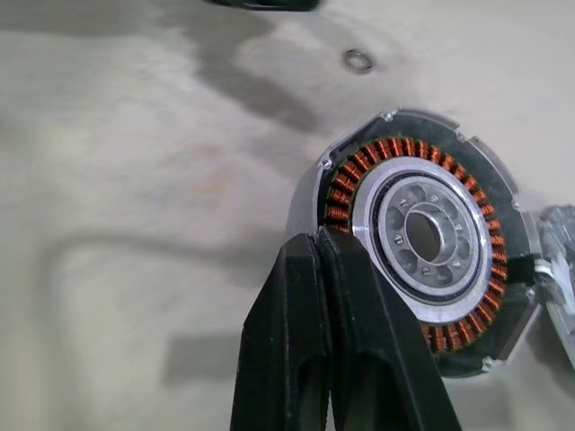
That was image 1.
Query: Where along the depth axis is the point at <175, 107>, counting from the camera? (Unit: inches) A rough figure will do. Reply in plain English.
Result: The point at <175, 107> has a depth from the camera of 7 inches.
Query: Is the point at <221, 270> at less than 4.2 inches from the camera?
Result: no
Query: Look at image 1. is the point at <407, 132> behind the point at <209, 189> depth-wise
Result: no
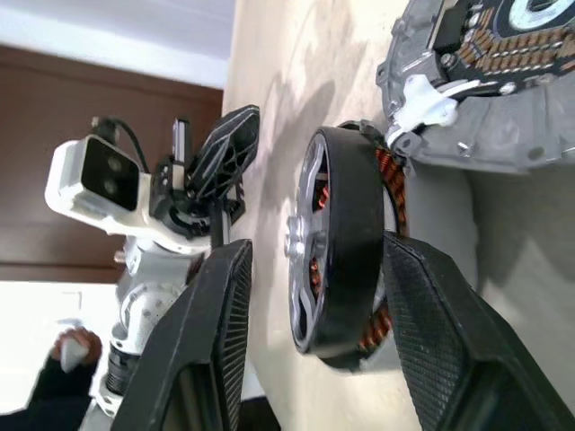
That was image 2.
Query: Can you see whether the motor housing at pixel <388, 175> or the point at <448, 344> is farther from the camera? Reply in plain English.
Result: Between the motor housing at pixel <388, 175> and the point at <448, 344>, the greater distance from the camera belongs to the motor housing at pixel <388, 175>.
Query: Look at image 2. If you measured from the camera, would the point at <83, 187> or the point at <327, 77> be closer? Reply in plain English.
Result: Comparing the point at <83, 187> with the point at <327, 77>, the nearer to the camera is the point at <83, 187>.
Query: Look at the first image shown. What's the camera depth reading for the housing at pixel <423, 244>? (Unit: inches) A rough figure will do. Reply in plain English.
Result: Relative to the camera, the housing at pixel <423, 244> sits at a depth of 5 inches.
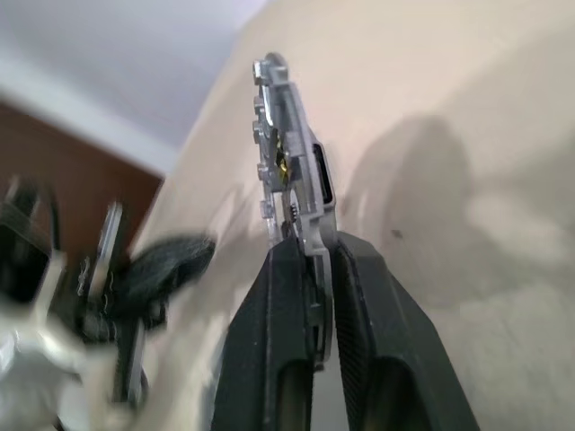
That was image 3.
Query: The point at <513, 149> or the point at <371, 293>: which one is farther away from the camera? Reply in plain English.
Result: Between the point at <513, 149> and the point at <371, 293>, the one lying at greater depth is the point at <513, 149>.
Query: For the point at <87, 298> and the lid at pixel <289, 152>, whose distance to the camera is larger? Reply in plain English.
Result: When the point at <87, 298> and the lid at pixel <289, 152> are compared by camera distance, the farther is the point at <87, 298>.
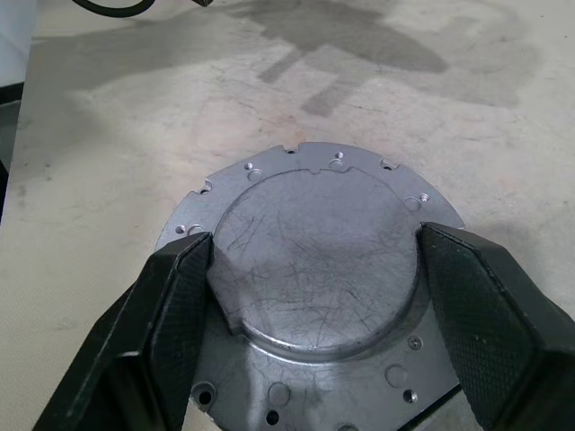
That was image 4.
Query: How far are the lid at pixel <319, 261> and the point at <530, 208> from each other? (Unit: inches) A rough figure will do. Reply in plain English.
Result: In the real scene, the lid at pixel <319, 261> and the point at <530, 208> are separated by 4 inches, point to point.
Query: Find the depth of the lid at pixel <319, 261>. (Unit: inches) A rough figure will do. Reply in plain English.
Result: The depth of the lid at pixel <319, 261> is 4 inches.
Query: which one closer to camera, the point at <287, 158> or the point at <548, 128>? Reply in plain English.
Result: Between the point at <287, 158> and the point at <548, 128>, the lens is nearest to the point at <287, 158>.
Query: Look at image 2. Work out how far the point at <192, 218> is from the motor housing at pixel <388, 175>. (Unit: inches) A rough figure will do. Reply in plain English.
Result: distance from the point at <192, 218> to the motor housing at pixel <388, 175> is roughly 7 inches
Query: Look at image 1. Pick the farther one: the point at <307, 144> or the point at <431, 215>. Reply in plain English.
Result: Of the point at <307, 144> and the point at <431, 215>, the more distant from the viewpoint is the point at <307, 144>.
